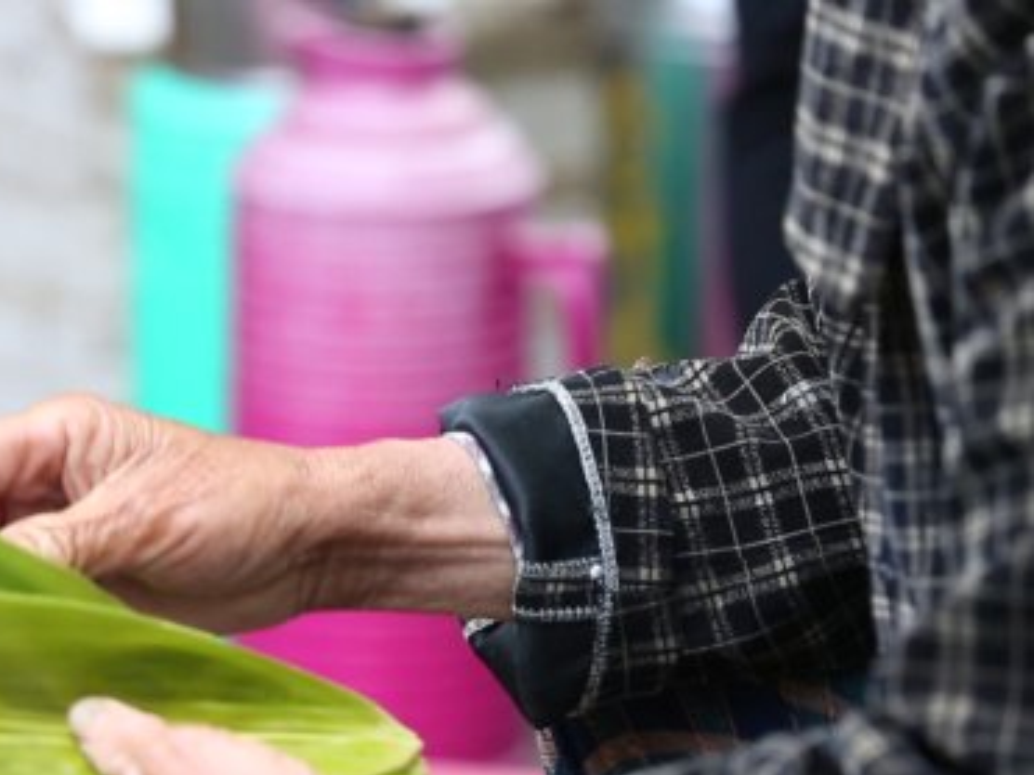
<question>Is the checkered jacket sleeve @ (675, 525)'s width bigger than 0.3 m?</question>
<answer>no</answer>
<question>How long would a straight line from the pink thermos @ (397, 316) to the dark cuff @ (544, 550) be? In m, please.</question>
<answer>1.04 m</answer>
<question>what is distance of the dark cuff @ (544, 550) to the camera
In m, please.</question>
<answer>1.66 m</answer>
<question>When you look at this photo, can you tell me which of the two, the pink thermos @ (397, 316) or the checkered jacket sleeve @ (675, 525), is positioned farther away from the camera that took it?</question>
<answer>the pink thermos</answer>
<question>The pink thermos @ (397, 316) — how long is it? In m, please.</question>
<answer>0.40 m</answer>
